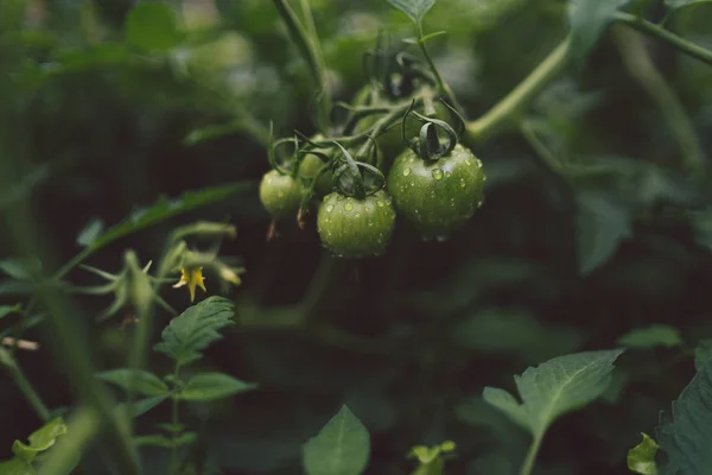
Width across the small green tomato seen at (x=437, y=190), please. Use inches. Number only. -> 1.2
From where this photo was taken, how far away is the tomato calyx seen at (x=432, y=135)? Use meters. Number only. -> 0.328
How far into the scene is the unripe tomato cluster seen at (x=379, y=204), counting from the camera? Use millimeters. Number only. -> 329
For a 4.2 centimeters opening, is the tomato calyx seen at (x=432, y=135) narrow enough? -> Yes
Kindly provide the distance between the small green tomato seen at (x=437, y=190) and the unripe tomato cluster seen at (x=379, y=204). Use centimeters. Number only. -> 2.0
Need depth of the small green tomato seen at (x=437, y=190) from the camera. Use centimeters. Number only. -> 32.7
